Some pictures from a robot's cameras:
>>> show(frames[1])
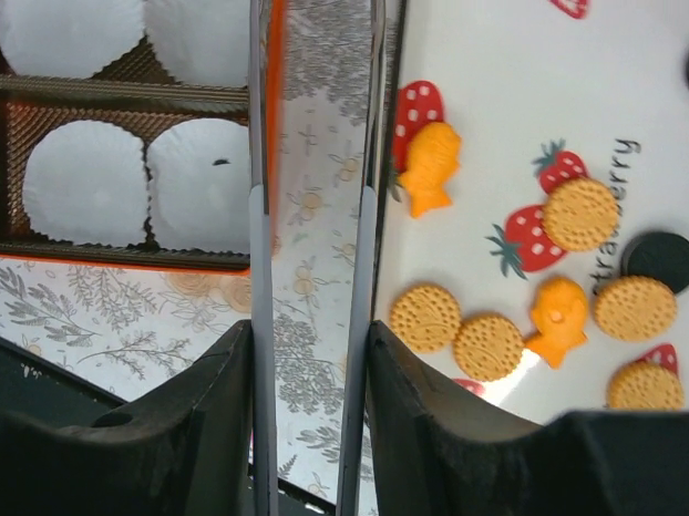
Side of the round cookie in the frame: right.
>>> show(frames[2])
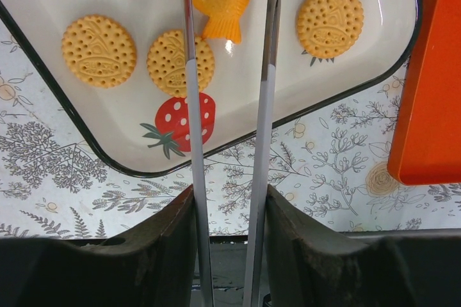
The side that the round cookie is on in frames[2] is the left.
